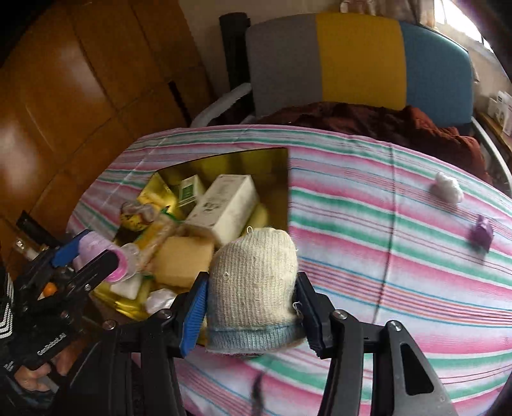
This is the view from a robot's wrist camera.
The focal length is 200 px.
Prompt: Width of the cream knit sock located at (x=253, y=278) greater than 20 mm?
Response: yes

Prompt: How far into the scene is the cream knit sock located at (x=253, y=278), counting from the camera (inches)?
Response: I'd estimate 3.8 in.

